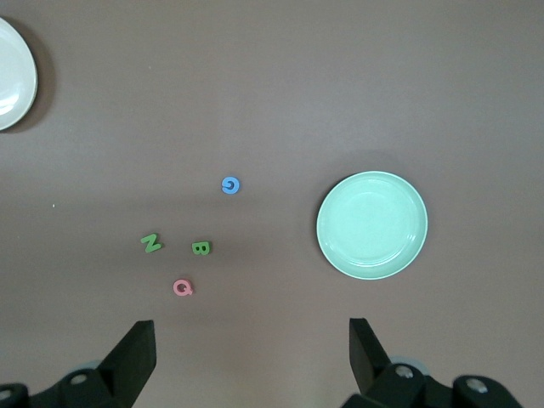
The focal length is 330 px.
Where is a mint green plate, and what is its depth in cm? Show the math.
Pixel: (372, 216)
Edges: (317, 225), (427, 225)
Size in the image = 427 - 317 = 110 px
Real size: about 19.7 cm
Depth = focal length * real size / size in the image = 330 * 19.7 / 110 = 59.1 cm
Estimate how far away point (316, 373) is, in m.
0.652
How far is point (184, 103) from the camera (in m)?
0.579
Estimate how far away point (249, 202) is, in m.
0.604
